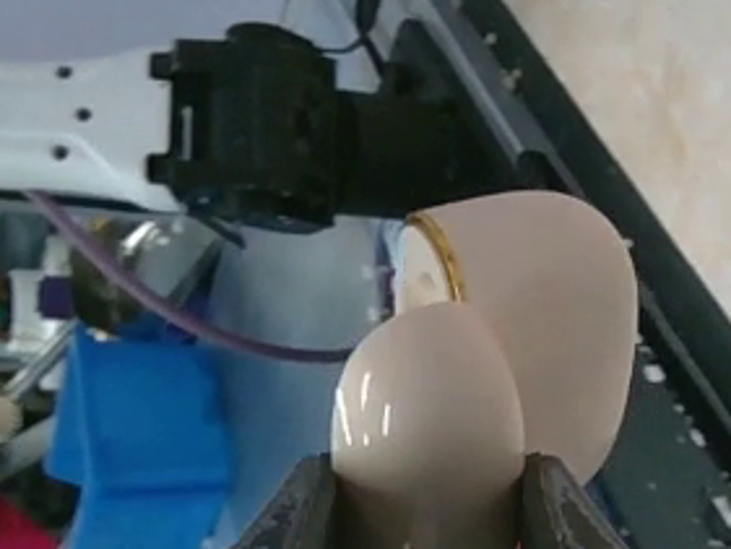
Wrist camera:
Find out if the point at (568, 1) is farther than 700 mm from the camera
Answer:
No.
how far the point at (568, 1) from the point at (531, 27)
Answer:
Approximately 32 mm.
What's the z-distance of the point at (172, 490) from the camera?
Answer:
Its depth is about 891 mm.
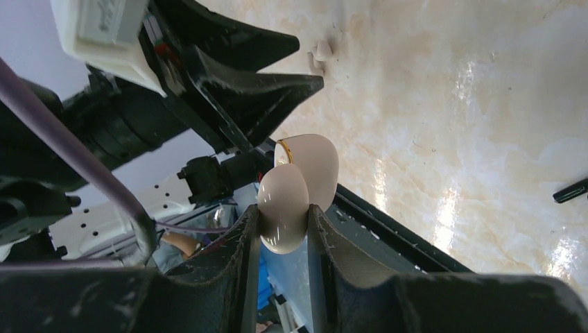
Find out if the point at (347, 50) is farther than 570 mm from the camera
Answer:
No.
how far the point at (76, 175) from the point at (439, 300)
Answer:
Approximately 226 mm.
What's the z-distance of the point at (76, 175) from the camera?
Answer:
Its depth is about 196 mm.
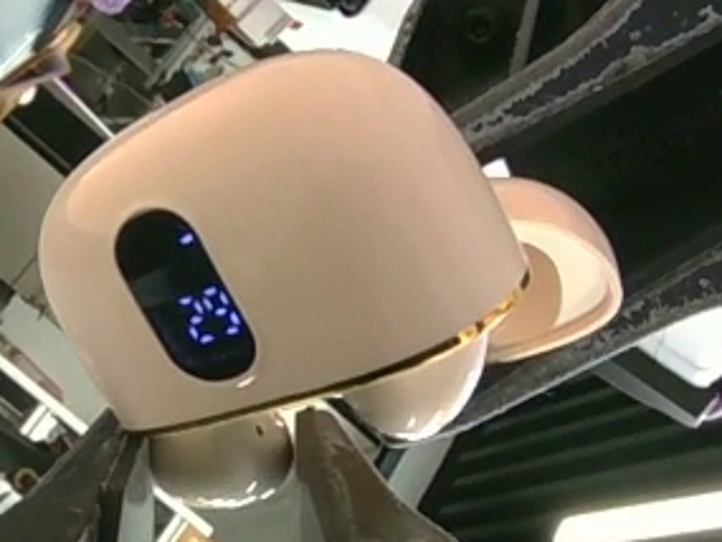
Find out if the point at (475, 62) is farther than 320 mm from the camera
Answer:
No.
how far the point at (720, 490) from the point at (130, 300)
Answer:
Approximately 3761 mm.
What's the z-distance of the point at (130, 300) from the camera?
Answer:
Its depth is about 114 mm.
